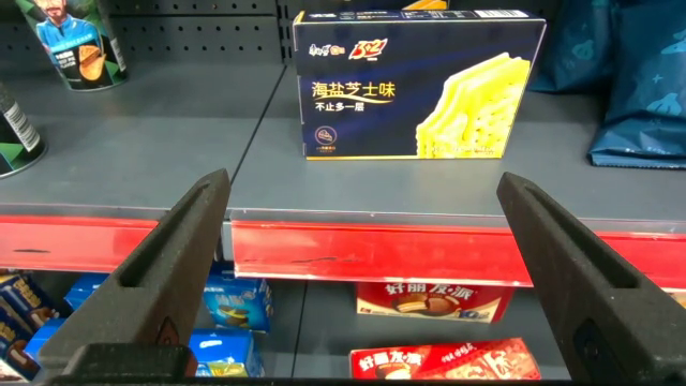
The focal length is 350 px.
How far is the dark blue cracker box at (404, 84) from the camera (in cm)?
26.2
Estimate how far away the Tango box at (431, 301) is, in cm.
59.9
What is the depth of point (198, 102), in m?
0.374
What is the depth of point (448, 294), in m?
0.594
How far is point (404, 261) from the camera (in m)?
0.250
